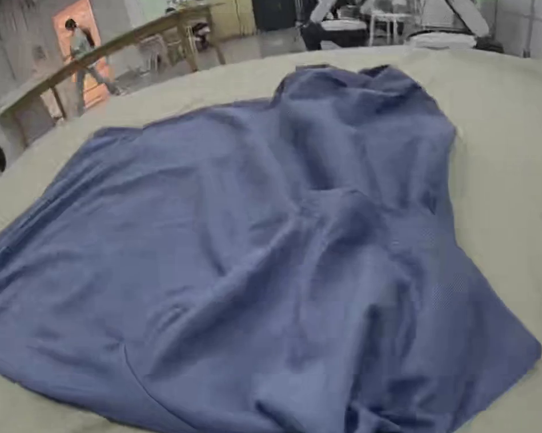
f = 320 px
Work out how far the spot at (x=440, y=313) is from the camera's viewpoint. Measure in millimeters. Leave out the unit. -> 139
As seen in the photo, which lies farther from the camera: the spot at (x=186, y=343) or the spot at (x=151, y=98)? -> spot at (x=151, y=98)
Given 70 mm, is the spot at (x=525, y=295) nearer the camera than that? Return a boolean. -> false
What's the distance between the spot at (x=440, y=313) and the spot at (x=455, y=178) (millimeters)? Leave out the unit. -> 147
